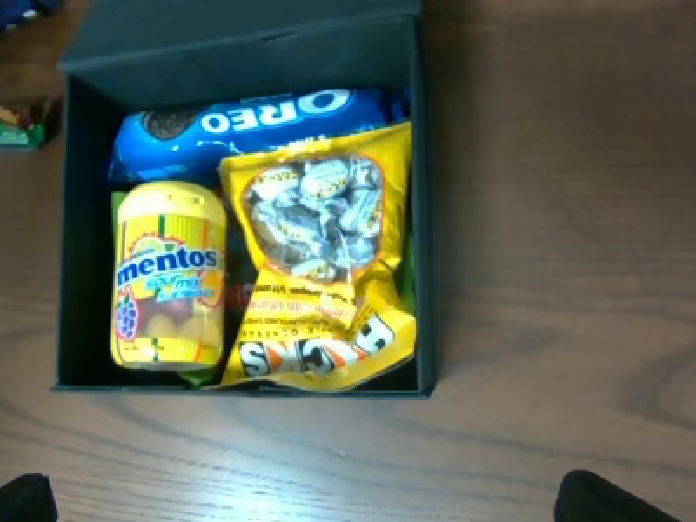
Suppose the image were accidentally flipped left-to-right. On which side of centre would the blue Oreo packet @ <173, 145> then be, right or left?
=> right
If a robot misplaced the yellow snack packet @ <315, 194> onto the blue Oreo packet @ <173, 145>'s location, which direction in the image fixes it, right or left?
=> right
